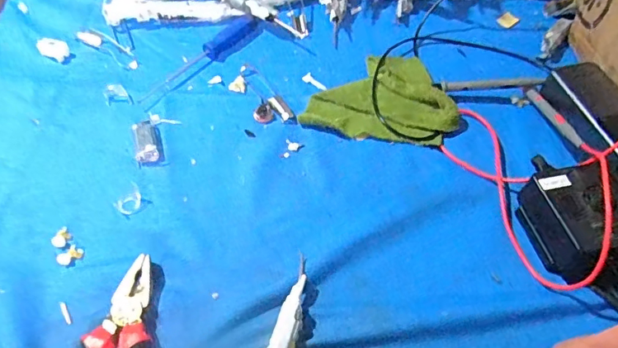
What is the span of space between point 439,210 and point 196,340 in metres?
0.231

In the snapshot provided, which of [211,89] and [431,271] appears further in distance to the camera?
[211,89]

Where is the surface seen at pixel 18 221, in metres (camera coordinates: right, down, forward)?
(-0.246, 0.040, 0.415)

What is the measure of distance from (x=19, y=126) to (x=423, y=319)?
416 millimetres

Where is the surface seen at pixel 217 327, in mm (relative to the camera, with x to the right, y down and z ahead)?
(-69, 116, 370)

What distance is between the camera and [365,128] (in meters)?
0.492

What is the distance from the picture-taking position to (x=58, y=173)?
17.60 inches

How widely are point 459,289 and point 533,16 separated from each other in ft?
1.311

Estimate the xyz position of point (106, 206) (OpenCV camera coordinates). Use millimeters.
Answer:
(-178, 28, 431)

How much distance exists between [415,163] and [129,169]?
27.0 cm

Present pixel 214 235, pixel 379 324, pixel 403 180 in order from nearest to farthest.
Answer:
pixel 379 324
pixel 214 235
pixel 403 180

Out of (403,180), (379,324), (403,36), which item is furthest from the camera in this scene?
(403,36)

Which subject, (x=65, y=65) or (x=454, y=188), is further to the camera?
(x=65, y=65)

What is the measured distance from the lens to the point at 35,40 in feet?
1.859

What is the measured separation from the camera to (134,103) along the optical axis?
0.507 metres

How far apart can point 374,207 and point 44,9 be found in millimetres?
479

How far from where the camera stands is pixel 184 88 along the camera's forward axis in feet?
1.713

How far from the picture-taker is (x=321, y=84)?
53.1 cm

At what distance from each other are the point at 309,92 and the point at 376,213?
165 mm

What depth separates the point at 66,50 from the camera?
0.545m

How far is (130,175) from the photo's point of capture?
1.478 feet

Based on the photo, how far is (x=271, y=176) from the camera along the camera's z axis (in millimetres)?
452

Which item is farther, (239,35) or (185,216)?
(239,35)
